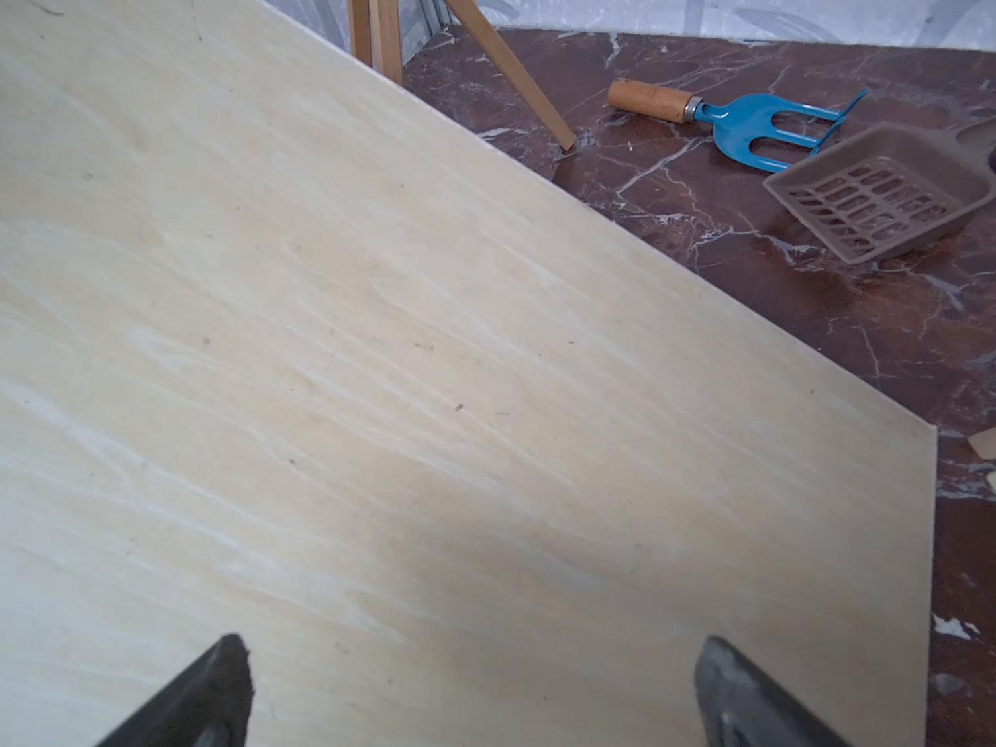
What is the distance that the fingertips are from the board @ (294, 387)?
I estimate 99 millimeters.
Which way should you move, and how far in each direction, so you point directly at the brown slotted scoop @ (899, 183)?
292 millimeters right and 76 millimeters up, roughly.
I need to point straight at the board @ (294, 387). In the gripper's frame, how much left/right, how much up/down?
It's 60 millimeters left and 24 millimeters up.
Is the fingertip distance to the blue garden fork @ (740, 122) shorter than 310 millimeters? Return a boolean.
False
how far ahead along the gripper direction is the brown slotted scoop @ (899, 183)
273 millimeters in the pointing direction.
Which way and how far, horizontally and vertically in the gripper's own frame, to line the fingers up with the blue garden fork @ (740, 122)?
You'd move 223 millimeters right and 115 millimeters up.
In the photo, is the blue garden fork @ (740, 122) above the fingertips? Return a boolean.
True.
